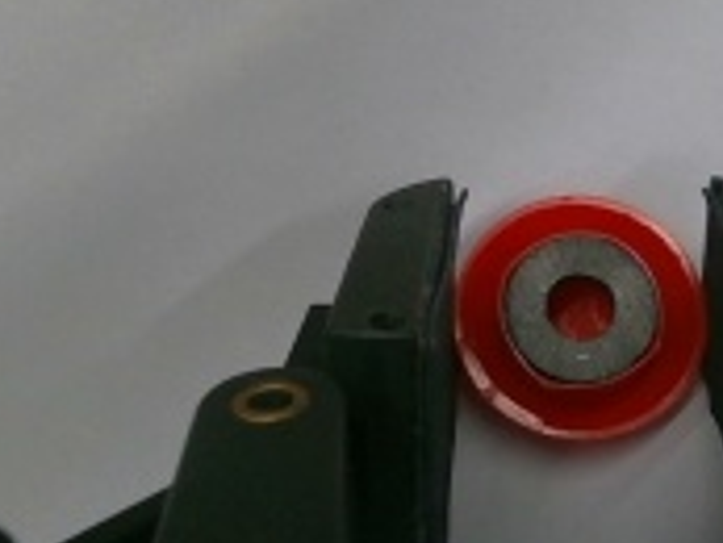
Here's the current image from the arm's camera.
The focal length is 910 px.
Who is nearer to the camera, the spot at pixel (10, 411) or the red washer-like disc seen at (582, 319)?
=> red washer-like disc seen at (582, 319)
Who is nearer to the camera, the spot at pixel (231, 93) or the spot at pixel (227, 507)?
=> spot at pixel (227, 507)
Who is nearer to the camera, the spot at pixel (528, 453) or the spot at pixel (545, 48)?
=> spot at pixel (528, 453)
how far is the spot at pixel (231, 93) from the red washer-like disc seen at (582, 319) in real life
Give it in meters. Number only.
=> 0.060
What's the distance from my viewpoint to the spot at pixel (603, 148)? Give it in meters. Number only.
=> 0.117
